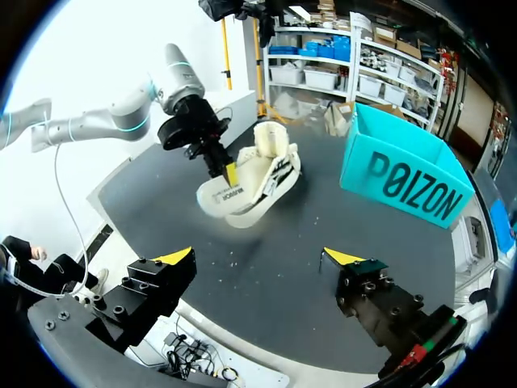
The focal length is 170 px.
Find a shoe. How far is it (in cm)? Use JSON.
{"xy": [277, 162], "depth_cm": 32.1}
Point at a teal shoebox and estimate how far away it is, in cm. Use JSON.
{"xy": [397, 165], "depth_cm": 27.1}
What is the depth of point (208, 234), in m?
0.331
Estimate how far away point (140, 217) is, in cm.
36.6
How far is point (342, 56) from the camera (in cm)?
135.6
